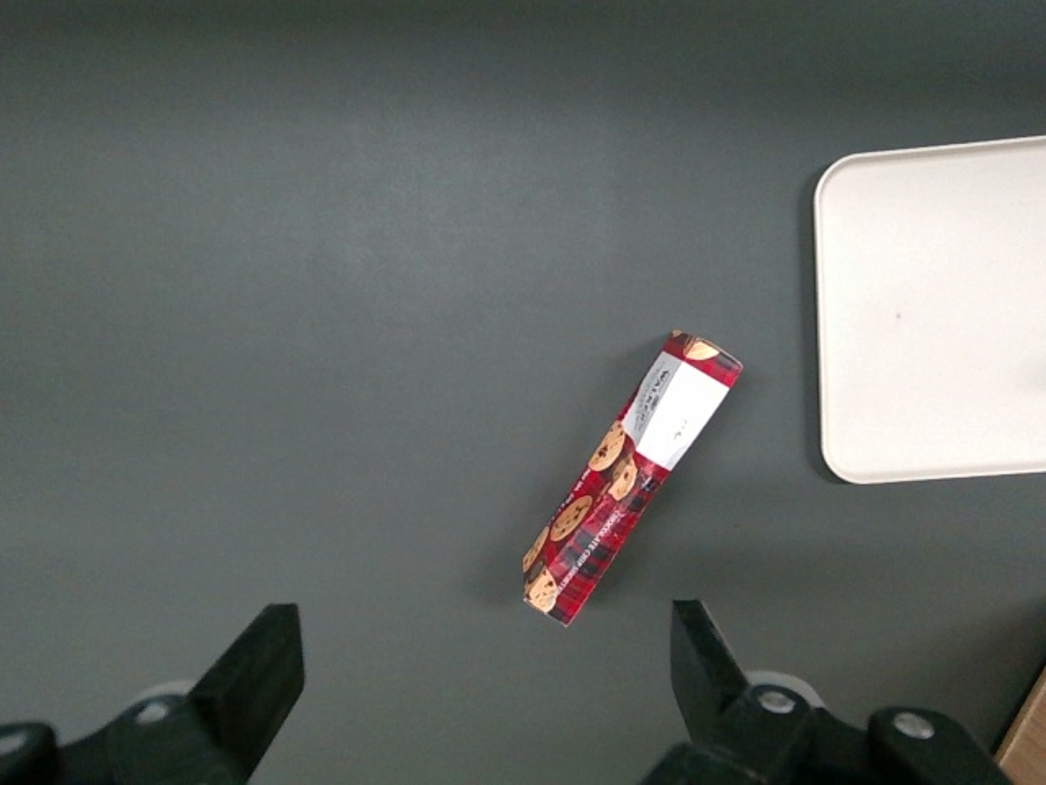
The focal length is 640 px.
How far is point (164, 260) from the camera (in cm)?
54.5
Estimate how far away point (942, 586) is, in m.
0.54
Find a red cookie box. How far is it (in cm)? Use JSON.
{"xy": [692, 375], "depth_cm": 44.9}
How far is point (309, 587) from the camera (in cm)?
57.6
